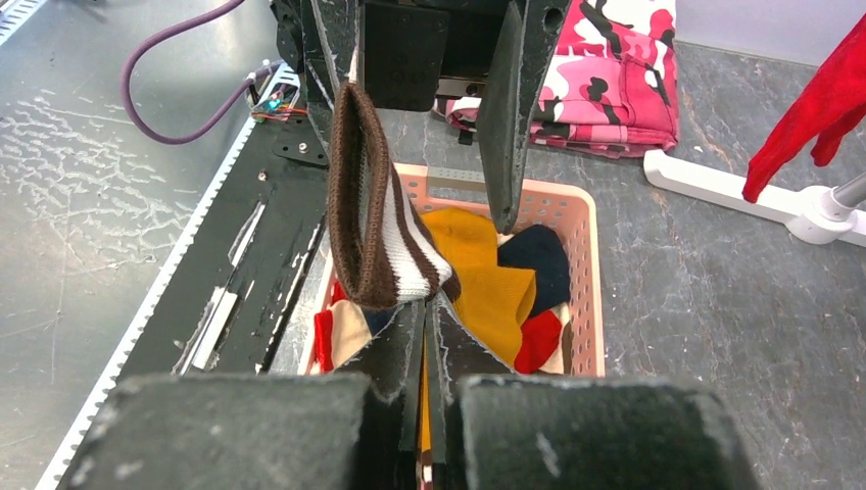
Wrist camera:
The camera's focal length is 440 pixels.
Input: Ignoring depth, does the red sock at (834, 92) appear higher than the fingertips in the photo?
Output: yes
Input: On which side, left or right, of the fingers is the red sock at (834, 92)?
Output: right
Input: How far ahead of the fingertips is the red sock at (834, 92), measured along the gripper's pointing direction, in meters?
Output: 0.101 metres
